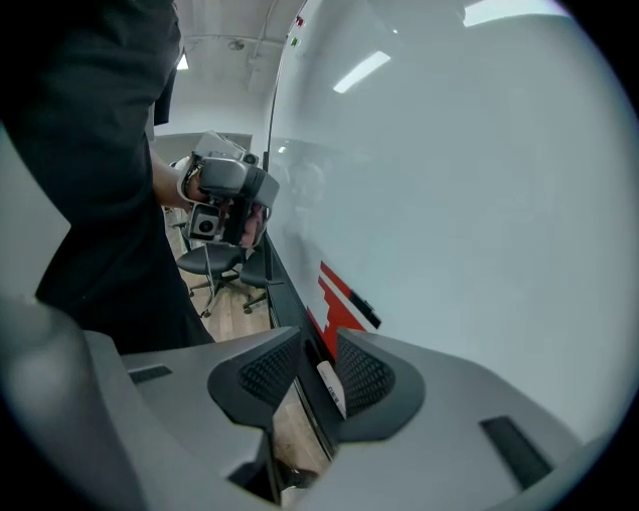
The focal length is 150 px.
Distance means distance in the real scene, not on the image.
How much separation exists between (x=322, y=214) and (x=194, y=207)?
0.159m

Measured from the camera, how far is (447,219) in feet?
0.207

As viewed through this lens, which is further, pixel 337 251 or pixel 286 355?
pixel 337 251

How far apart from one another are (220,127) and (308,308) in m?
3.784

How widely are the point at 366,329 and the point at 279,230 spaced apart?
1.135ft

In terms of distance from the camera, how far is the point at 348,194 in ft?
0.429

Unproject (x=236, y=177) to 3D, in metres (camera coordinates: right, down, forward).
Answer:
(-0.065, -0.061, 0.104)

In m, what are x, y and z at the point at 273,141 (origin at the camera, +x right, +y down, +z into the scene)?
(-0.157, -0.387, 0.434)

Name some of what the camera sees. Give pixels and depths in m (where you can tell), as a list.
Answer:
- whiteboard [471, 200]
- tray [287, 292]: 0.302 m
- marker [331, 387]

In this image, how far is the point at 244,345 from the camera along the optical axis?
2.87 inches

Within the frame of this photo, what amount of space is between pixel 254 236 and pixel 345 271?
11.4 centimetres

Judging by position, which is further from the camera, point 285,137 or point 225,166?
point 285,137

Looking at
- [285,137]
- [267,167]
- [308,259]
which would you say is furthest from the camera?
[267,167]

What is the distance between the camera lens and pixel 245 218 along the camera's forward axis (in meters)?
0.162

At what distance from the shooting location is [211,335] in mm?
957

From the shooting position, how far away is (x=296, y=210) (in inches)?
10.32

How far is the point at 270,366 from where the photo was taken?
0.075 meters

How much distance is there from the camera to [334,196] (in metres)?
0.151
